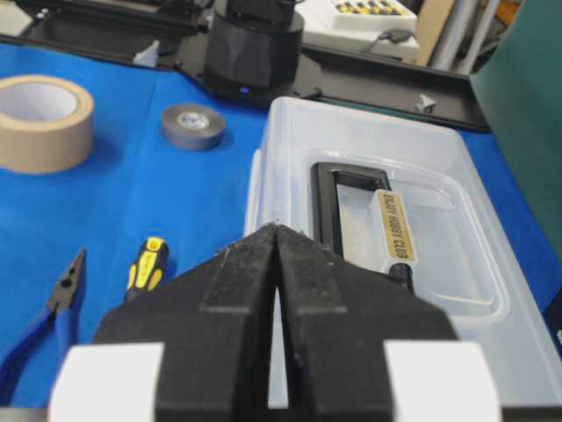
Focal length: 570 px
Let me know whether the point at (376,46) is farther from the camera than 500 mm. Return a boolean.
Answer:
True
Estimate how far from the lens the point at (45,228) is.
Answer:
473 mm.
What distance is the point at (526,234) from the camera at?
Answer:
586 mm.
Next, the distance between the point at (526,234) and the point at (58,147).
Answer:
466 mm.
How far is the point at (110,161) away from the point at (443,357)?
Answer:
515 mm.
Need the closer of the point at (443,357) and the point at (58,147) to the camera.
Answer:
The point at (443,357).
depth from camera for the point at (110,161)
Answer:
556 mm.
